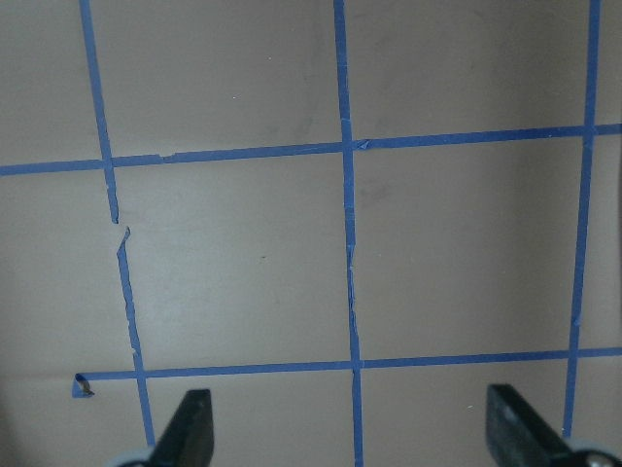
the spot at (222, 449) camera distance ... 53 cm
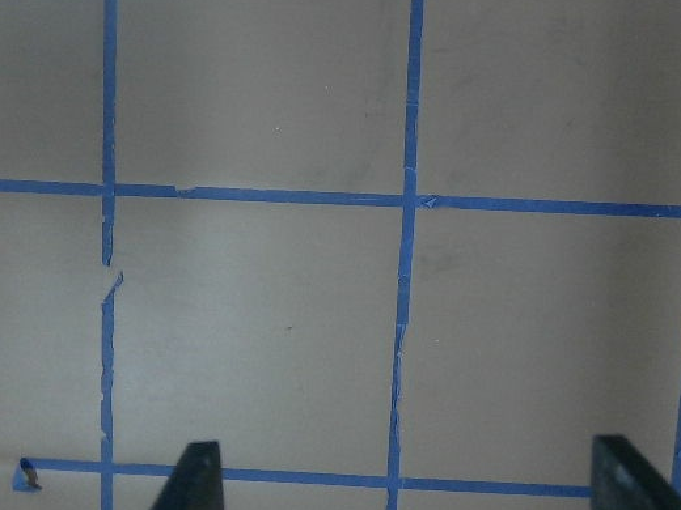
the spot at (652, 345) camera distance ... 49 cm
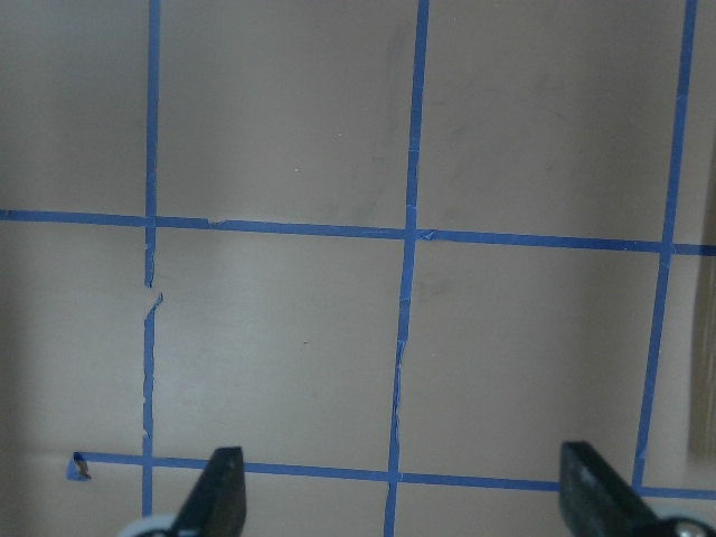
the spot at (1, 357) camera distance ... 51 cm
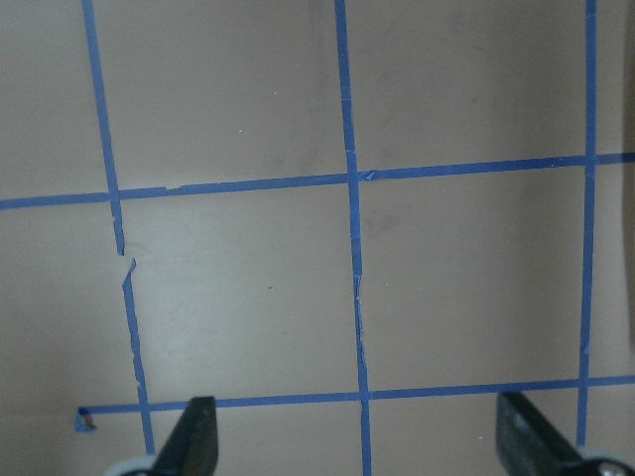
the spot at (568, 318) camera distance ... 49 cm
